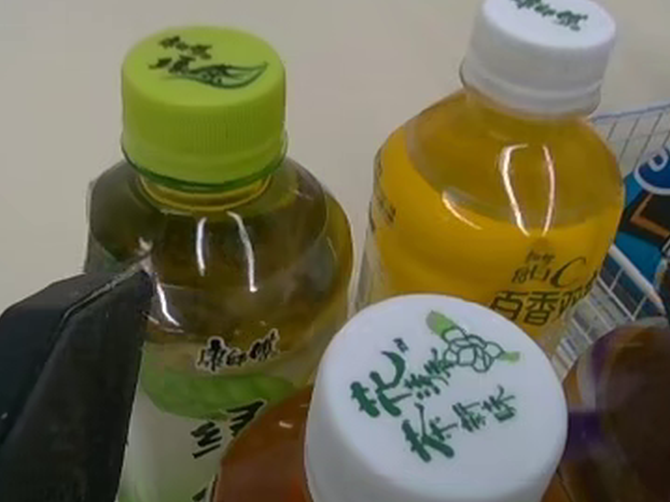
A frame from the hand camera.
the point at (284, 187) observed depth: 14.5 centimetres.
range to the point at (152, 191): 13.3 centimetres.
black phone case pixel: Not in this picture.
